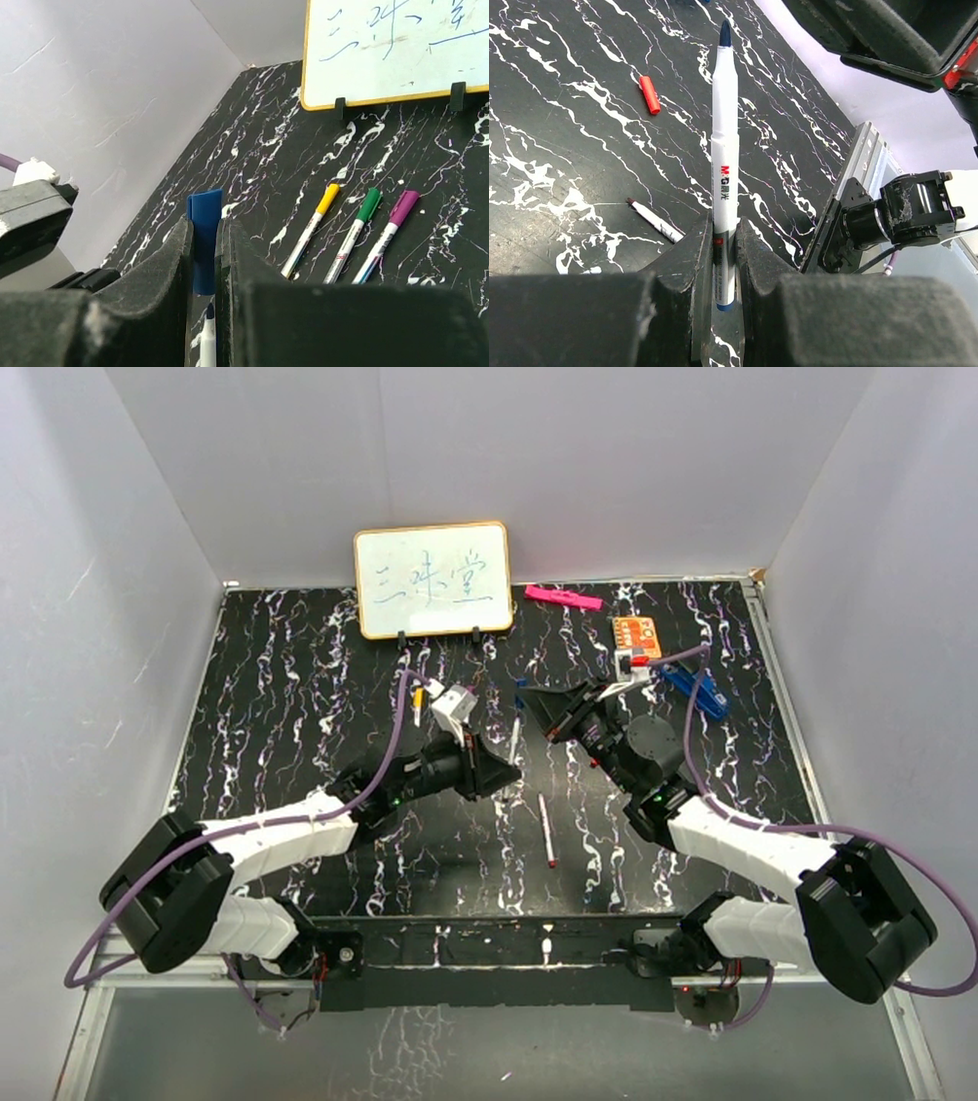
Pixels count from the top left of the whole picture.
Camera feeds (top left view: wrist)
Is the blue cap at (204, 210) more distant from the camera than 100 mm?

Yes

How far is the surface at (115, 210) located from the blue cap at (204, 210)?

680 mm

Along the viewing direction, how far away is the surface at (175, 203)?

701 mm

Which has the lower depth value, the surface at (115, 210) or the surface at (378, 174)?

The surface at (378, 174)

